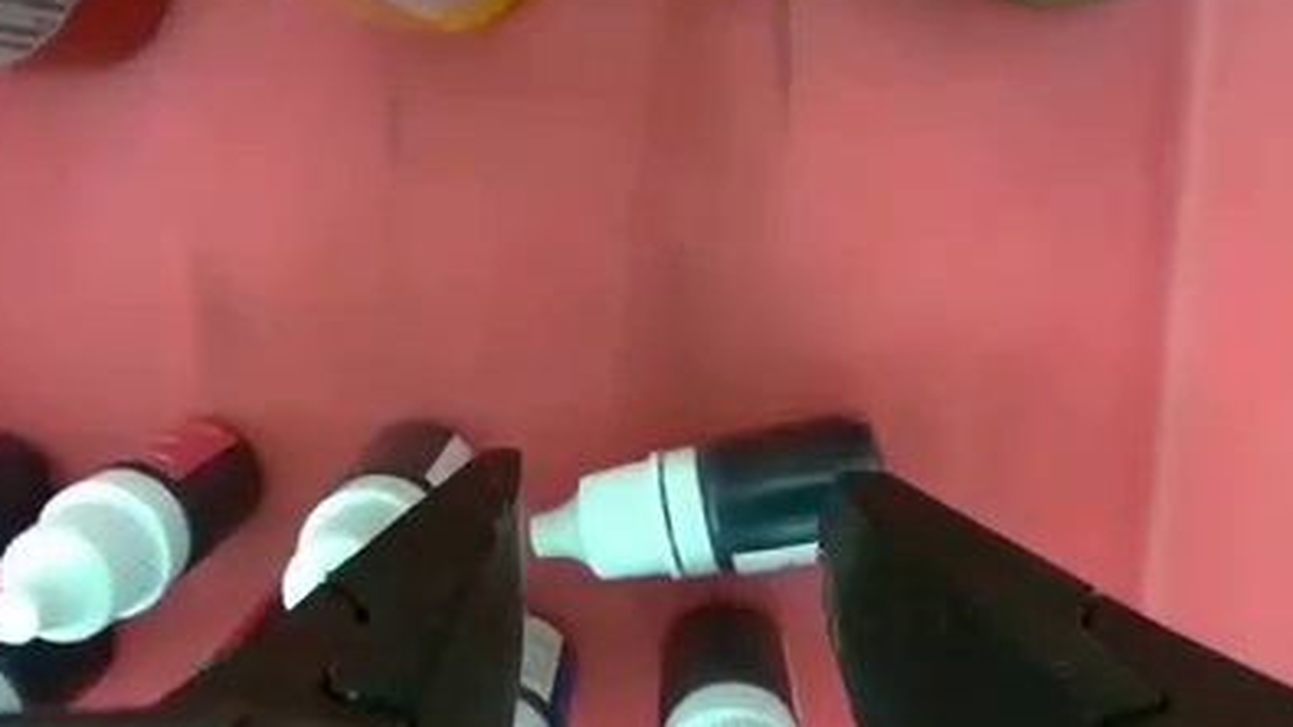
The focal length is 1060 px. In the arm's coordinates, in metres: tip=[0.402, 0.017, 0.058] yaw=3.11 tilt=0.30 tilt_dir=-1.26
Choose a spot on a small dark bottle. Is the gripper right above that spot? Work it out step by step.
Small dark bottle: at (711, 499)
Spot straight below the gripper: (690, 451)
Error right in the image ≈ 0.003 m
Error up in the image ≈ -0.005 m
Image right, in the arm's axes = (cos(yaw), sin(yaw)) = (cos(3.11), sin(3.11)) = (-1.000, 0.032)
Image up, in the arm's axes = (-sin(yaw), cos(yaw)) = (-0.032, -1.000)
Move = error right × image right + error up × image up = 0.003 × (-1.000, 0.032) + (-0.005) × (-0.032, -1.000) = (-0.003, 0.005) m
New position = tip + move = (0.402, 0.017) + (-0.003, 0.005) = (0.399, 0.022) m
Distance to move = √((-0.003)² + 0.005²) = 0.006 m
Lined up (within 0.02 m)? 0.006 < 0.02, so yes
